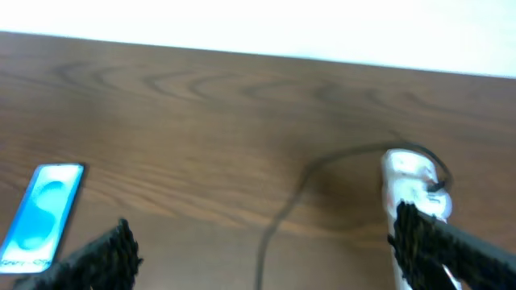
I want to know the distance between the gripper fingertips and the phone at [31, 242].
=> ~41.6 cm
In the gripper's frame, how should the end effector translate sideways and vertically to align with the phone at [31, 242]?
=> left 30.9 cm, then down 20.0 cm
